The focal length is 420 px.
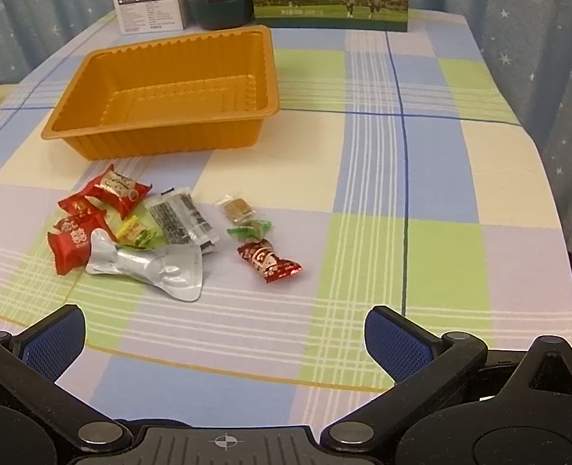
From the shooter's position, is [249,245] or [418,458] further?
[249,245]

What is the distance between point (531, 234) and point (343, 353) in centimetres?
22.8

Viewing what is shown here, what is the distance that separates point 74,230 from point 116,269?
5.7 centimetres

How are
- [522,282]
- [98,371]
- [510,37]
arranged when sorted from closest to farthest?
1. [98,371]
2. [522,282]
3. [510,37]

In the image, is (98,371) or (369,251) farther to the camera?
(369,251)

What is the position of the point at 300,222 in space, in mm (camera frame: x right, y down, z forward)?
(13, -10, 409)

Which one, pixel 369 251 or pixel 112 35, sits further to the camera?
pixel 112 35

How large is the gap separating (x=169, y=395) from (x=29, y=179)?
34.8 cm

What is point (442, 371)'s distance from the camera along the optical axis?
0.079 m

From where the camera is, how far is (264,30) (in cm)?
54.2

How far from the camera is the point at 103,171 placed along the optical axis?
47.1 centimetres

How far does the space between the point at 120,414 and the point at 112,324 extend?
82 mm

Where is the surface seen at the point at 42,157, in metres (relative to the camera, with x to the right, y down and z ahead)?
(-0.321, -0.098, 0.497)

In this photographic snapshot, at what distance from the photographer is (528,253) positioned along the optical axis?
0.366m

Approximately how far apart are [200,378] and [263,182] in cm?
21.9

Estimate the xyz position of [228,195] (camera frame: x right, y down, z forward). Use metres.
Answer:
(-0.058, -0.037, 0.434)

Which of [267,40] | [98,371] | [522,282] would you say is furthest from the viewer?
[267,40]

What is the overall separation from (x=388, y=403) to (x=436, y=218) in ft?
1.179

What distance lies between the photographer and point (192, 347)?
325mm

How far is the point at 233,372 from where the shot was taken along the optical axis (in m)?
0.310

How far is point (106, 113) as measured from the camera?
54.8cm

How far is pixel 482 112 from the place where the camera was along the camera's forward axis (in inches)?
20.05

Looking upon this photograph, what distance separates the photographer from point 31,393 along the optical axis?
0.062 metres
